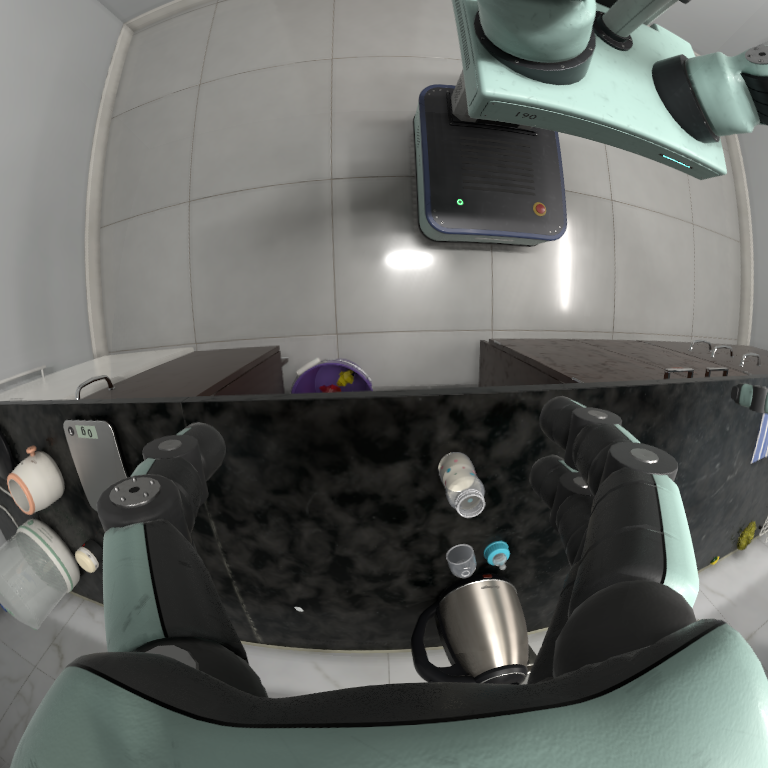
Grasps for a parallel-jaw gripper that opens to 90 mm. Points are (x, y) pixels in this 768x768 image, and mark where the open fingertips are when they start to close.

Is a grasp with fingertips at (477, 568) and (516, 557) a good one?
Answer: No

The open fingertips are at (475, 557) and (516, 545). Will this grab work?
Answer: Yes

